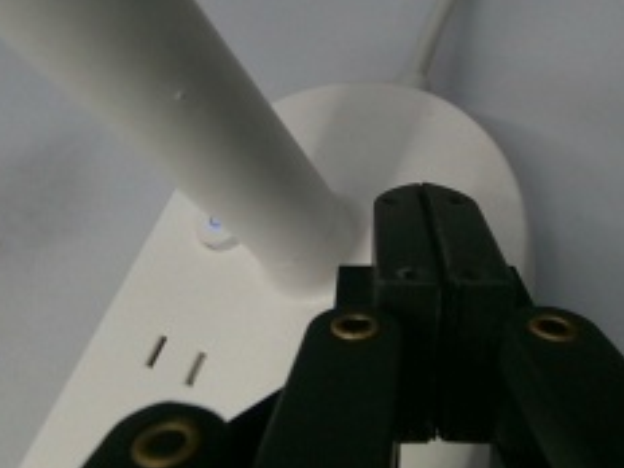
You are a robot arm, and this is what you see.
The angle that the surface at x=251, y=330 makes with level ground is 1°.
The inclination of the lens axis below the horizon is 57°.
